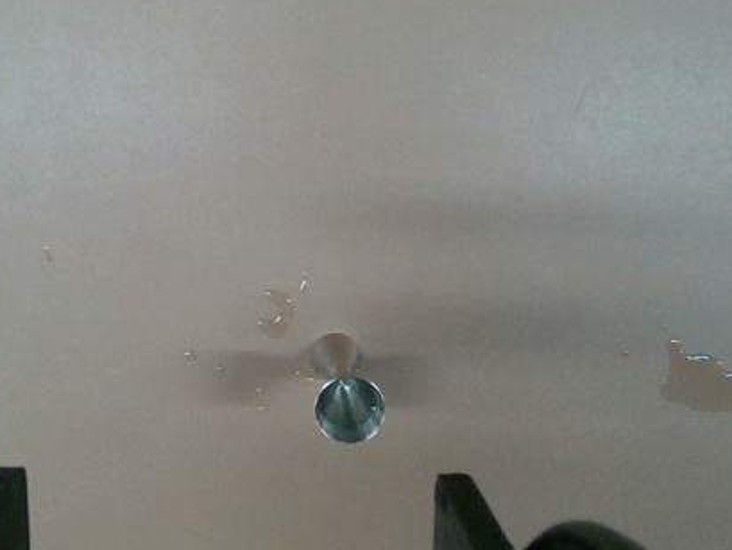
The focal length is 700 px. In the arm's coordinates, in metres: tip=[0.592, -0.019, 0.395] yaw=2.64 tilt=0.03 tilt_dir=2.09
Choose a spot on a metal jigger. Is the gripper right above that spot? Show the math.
Metal jigger: at (335, 353)
Going straight down, the gripper lands at: (252, 271)
Error right in the picture ~ 0.068 m
Error up in the picture ~ -0.072 m
Picture right, in the arm's axes = (cos(yaw), sin(yaw)) = (cos(2.64), sin(2.64)) = (-0.877, 0.481)
Picture up, in the arm's axes = (-sin(yaw), cos(yaw)) = (-0.481, -0.877)
Move = error right * picture right + error up * picture up = 0.068 * (-0.877, 0.481) + (-0.072) * (-0.481, -0.877) = (-0.025, 0.096) m
New position = tip + move = (0.592, -0.019) + (-0.025, 0.096) = (0.567, 0.077) m
Distance to move = sqrt((-0.025)**2 + 0.096**2) = 0.099 m
Lined up (within 0.02 m)? 0.099 >= 0.02, so no
